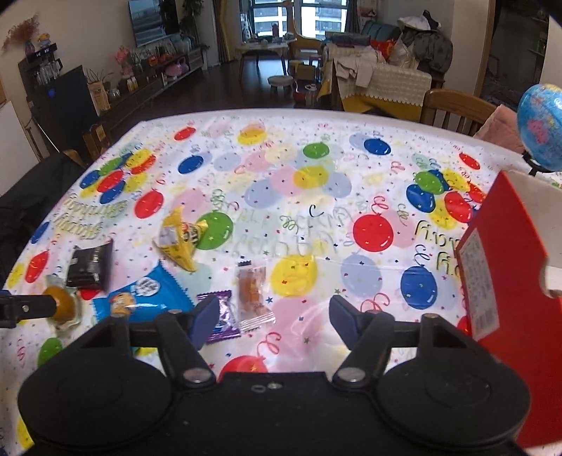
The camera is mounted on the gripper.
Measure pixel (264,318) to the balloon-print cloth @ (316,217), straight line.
0.121 metres

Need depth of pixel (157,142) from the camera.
0.408 metres

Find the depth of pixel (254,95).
2.482 metres

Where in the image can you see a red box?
(498,266)

